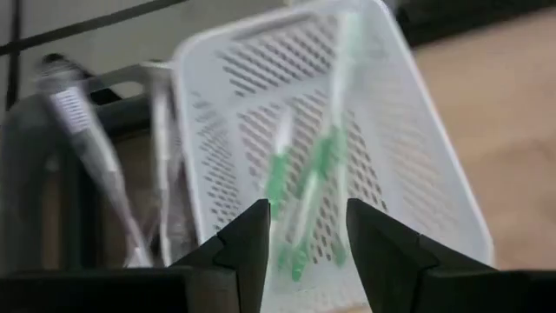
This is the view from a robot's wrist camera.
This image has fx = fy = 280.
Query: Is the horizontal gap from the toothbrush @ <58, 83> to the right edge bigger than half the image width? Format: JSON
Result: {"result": "yes"}
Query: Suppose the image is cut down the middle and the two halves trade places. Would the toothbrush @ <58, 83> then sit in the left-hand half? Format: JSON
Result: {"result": "no"}
